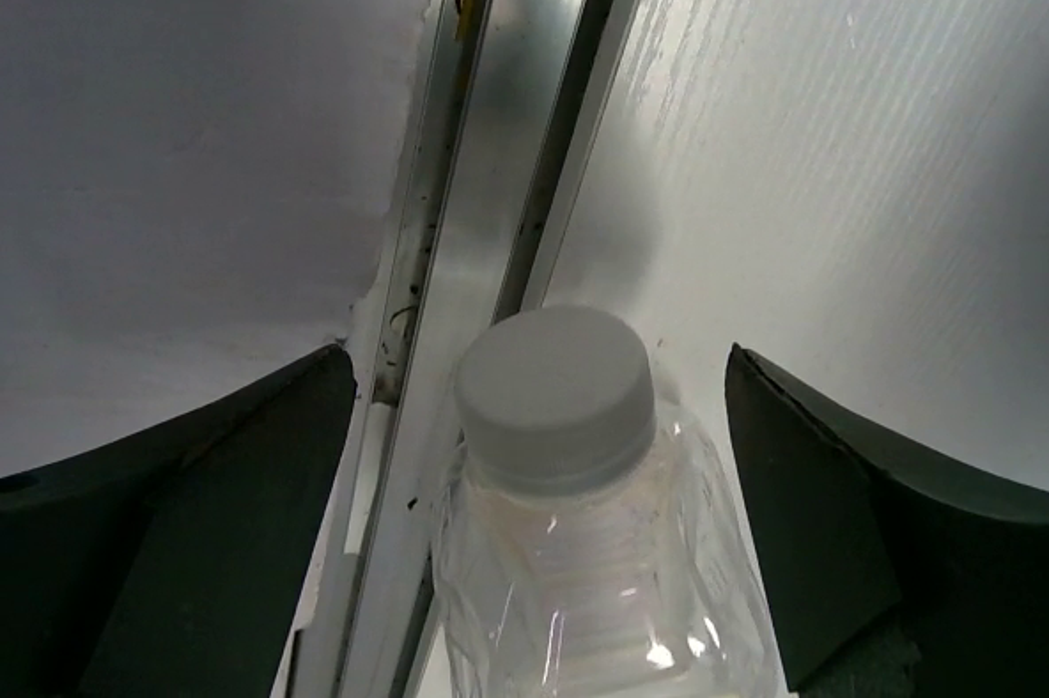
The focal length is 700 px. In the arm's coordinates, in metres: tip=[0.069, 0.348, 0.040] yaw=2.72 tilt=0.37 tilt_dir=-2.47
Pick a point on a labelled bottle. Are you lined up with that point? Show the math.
Labelled bottle: pixel (592, 573)
Going straight down, the gripper lands at: (538, 360)
Offset right in the image ≈ 0.005 m
Offset up in the image ≈ -0.029 m
Image right, in the arm's axes = (cos(yaw), sin(yaw)) = (cos(2.72), sin(2.72)) = (-0.912, 0.409)
Image up, in the arm's axes = (-sin(yaw), cos(yaw)) = (-0.409, -0.912)
Move = offset right × image right + offset up × image up = 0.005 × (-0.912, 0.409) + (-0.029) × (-0.409, -0.912) = (0.007, 0.028) m
New position = tip + move = (0.069, 0.348) + (0.007, 0.028) = (0.076, 0.376) m
Distance to move = √(0.007² + 0.028²) = 0.029 m
Lined up (within 0.02 m)? 0.029 ≥ 0.02, so no
